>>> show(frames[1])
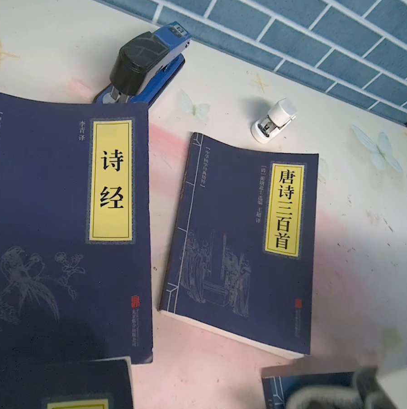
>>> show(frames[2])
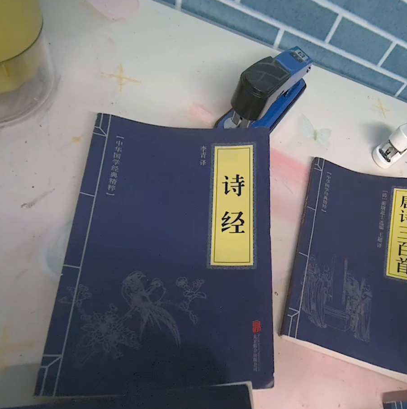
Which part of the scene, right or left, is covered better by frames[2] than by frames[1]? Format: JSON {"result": "left"}
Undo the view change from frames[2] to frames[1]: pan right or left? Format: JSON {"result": "left"}
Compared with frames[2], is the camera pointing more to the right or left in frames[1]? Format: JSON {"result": "right"}
